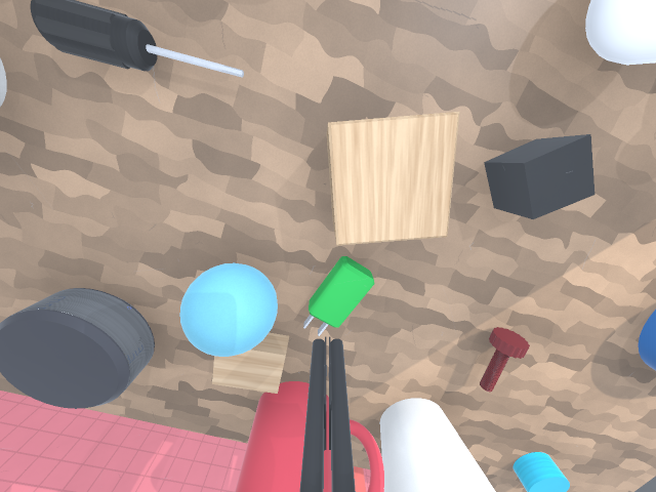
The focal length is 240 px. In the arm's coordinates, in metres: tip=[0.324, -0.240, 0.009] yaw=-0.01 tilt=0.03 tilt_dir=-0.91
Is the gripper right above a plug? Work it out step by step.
Plug: pixel (339, 293)
Where the gripper would land: (326, 292)
Gap right in the image ≈ 0.009 m
Gap up in the image ≈ -0.001 m
Image right, in the arm's axes = (cos(yaw), sin(yaw)) = (cos(-0.01), sin(-0.01)) = (1.000, -0.010)
Image up, in the arm's axes = (-sin(yaw), cos(yaw)) = (0.010, 1.000)
Move = gap right · image right + gap up · image up = 0.009 · (1.000, -0.010) + (-0.001) · (0.010, 1.000) = (0.009, -0.001) m
Target = tip + move = (0.324, -0.240) + (0.009, -0.001) = (0.333, -0.241) m
Length of the move = √(0.009² + (-0.001)²) = 0.009 m
Lined up (within 0.02 m)? 0.009 < 0.02, so yes
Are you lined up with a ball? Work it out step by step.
Ball: pixel (229, 310)
Where the gripper would land: (326, 292)
Gap right in the image ≈ -0.052 m
Gap up in the image ≈ 0.009 m, after correcting for the viewing angle (in raw pixels, the point is below the landing spot)
Image right, in the arm's axes = (cos(yaw), sin(yaw)) = (cos(-0.01), sin(-0.01)) = (1.000, -0.010)
Image up, in the arm's axes = (-sin(yaw), cos(yaw)) = (0.010, 1.000)
Move = gap right · image right + gap up · image up = -0.052 · (1.000, -0.010) + 0.009 · (0.010, 1.000) = (-0.052, 0.010) m
Target = tip + move = (0.324, -0.240) + (-0.052, 0.010) = (0.272, -0.230) m
Length of the move = √((-0.052)² + 0.010²) = 0.053 m
Lined up (within 0.02 m)? 0.053 ≥ 0.02, so no
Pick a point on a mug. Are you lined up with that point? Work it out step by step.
Mug: pixel (285, 445)
Where the gripper would land: (326, 292)
Gap right in the image ≈ -0.029 m
Gap up in the image ≈ -0.101 m
Image right, in the arm's axes = (cos(yaw), sin(yaw)) = (cos(-0.01), sin(-0.01)) = (1.000, -0.010)
Image up, in the arm's axes = (-sin(yaw), cos(yaw)) = (0.010, 1.000)
Move = gap right · image right + gap up · image up = -0.029 · (1.000, -0.010) + (-0.101) · (0.010, 1.000) = (-0.030, -0.101) m
Target = tip + move = (0.324, -0.240) + (-0.030, -0.101) = (0.294, -0.341) m
Length of the move = √((-0.030)² + (-0.101)²) = 0.105 m
Lined up (within 0.02 m)? 0.105 ≥ 0.02, so no
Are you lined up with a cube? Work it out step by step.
Cube: pixel (392, 177)
Where the gripper would land: (326, 292)
Gap right in the image ≈ 0.028 m
Gap up in the image ≈ 0.077 m
Image right, in the arm's axes = (cos(yaw), sin(yaw)) = (cos(-0.01), sin(-0.01)) = (1.000, -0.010)
Image up, in the arm's axes = (-sin(yaw), cos(yaw)) = (0.010, 1.000)
Move = gap right · image right + gap up · image up = 0.028 · (1.000, -0.010) + 0.077 · (0.010, 1.000) = (0.029, 0.077) m
Target = tip + move = (0.324, -0.240) + (0.029, 0.077) = (0.353, -0.163) m
Length of the move = √(0.029² + 0.077²) = 0.082 m
Lined up (within 0.02 m)? 0.082 ≥ 0.02, so no
